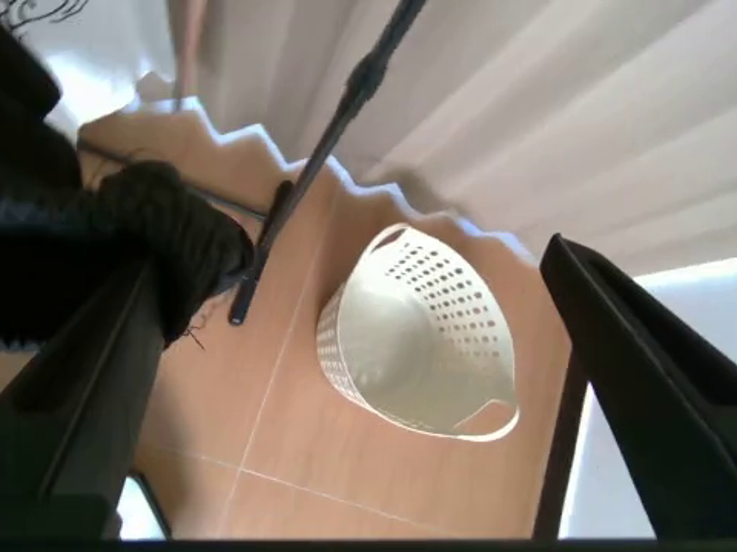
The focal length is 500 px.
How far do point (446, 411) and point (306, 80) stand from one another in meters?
0.79

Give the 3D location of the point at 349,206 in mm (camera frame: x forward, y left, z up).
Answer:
(1436, 55, 197)

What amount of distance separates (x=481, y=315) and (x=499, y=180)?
0.32 meters

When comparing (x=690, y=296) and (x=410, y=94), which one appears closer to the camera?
(x=410, y=94)

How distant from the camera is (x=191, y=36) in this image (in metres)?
0.97

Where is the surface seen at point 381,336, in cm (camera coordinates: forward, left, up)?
(136.2, -3.4, -16.3)

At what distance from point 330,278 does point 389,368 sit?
287 millimetres

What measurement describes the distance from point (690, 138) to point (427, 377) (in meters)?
0.77

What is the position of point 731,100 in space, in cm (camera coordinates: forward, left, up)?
(79.7, -54.1, 26.3)

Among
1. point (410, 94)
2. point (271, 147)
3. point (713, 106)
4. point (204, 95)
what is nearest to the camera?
point (713, 106)

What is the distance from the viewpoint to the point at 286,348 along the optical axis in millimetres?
1289

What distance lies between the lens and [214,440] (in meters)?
1.18

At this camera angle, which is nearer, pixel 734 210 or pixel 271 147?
pixel 734 210

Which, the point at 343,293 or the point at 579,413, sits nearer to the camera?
the point at 343,293

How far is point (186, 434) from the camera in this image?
3.814 feet

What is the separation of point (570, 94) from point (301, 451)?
97.6 cm

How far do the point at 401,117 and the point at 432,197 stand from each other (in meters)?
0.34

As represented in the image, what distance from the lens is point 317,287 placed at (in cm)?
135.2

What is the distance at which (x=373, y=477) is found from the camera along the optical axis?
1.31m

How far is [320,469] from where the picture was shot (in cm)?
125.9

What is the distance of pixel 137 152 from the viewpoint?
4.074ft

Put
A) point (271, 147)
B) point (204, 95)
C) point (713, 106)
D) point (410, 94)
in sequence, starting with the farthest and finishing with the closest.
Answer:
point (271, 147) > point (204, 95) > point (410, 94) > point (713, 106)

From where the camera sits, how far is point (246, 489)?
118.7 cm
